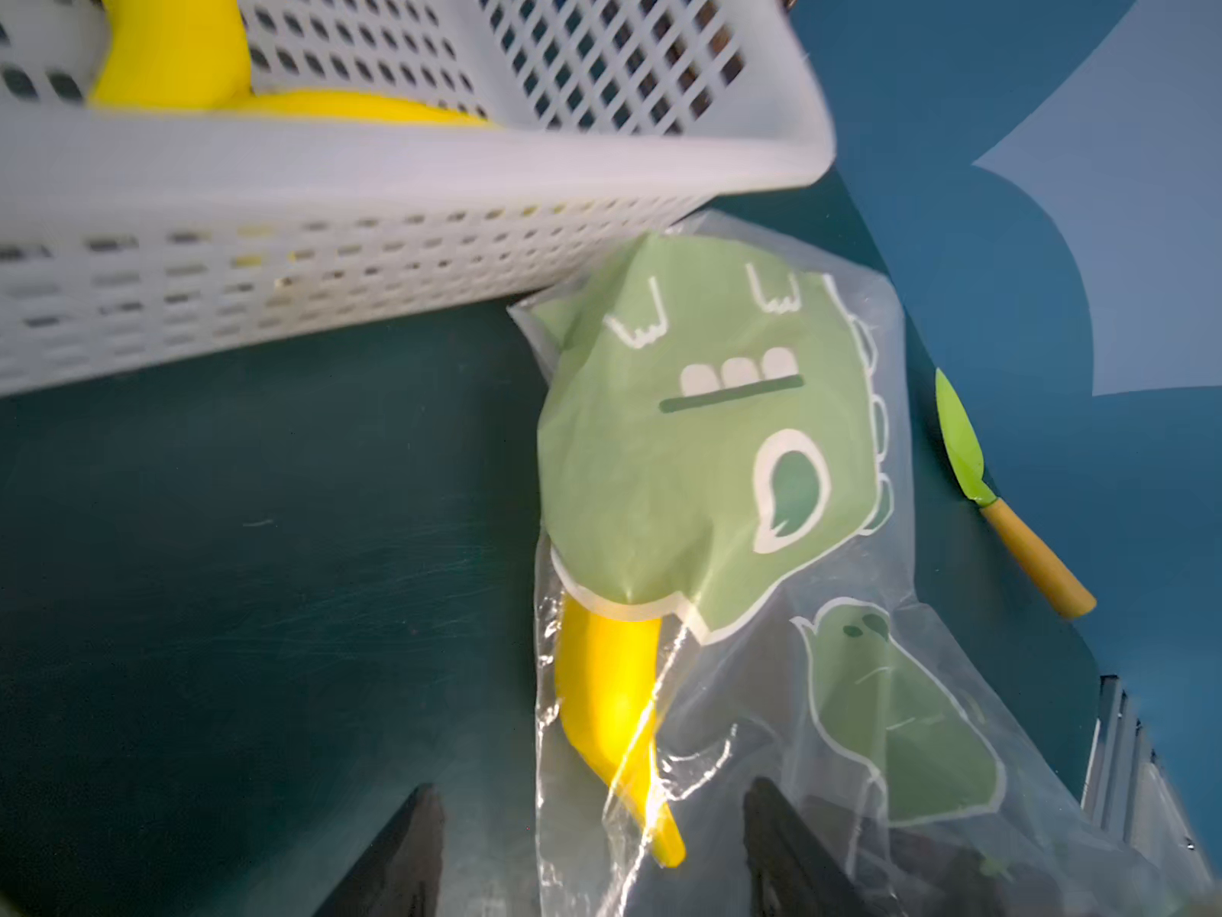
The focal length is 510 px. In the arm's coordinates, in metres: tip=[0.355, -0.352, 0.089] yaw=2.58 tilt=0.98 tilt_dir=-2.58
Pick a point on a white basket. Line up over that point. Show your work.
White basket: pixel (86, 243)
Spot straight below the gripper: (461, 743)
Error right in the image ≈ -0.091 m
Error up in the image ≈ 0.071 m
Image right, in the arm's axes = (cos(yaw), sin(yaw)) = (cos(2.58), sin(2.58)) = (-0.846, 0.533)
Image up, in the arm's axes = (-sin(yaw), cos(yaw)) = (-0.533, -0.846)
Move = error right × image right + error up × image up = -0.091 × (-0.846, 0.533) + 0.071 × (-0.533, -0.846) = (0.039, -0.109) m
New position = tip + move = (0.355, -0.352) + (0.039, -0.109) = (0.394, -0.461) m
Length of the move = √(0.039² + (-0.109)²) = 0.116 m
Lined up before the move (within 0.02 m)? 0.116 ≥ 0.02, so no
